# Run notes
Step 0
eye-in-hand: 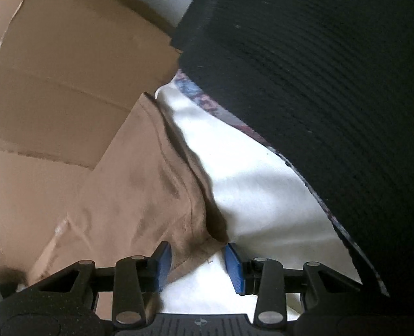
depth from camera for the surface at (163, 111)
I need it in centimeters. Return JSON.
{"answer_cm": 24.9}
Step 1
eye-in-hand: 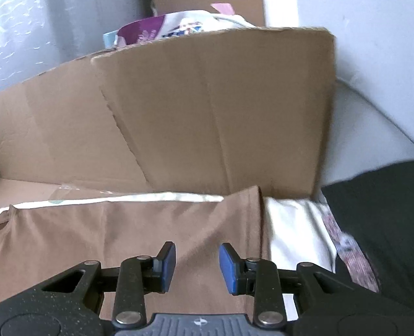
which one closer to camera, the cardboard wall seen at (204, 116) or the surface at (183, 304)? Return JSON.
{"answer": "surface at (183, 304)"}
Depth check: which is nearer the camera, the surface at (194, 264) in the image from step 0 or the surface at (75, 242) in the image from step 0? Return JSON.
{"answer": "surface at (194, 264) in the image from step 0"}
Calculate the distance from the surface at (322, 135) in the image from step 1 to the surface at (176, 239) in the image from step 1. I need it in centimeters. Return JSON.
{"answer_cm": 19.4}
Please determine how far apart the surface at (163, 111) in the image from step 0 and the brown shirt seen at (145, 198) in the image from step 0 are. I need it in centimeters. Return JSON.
{"answer_cm": 9.4}
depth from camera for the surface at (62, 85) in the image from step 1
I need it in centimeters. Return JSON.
{"answer_cm": 27.8}
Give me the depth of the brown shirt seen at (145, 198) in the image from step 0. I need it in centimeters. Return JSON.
{"answer_cm": 22.2}
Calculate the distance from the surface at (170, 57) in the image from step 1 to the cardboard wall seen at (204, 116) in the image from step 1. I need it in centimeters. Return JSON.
{"answer_cm": 7.2}
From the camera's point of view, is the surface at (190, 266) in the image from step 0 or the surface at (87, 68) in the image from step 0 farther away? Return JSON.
{"answer": "surface at (87, 68) in the image from step 0"}
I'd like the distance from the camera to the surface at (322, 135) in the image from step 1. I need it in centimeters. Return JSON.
{"answer_cm": 22.7}
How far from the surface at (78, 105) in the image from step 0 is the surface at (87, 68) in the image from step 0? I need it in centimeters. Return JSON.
{"answer_cm": 5.0}
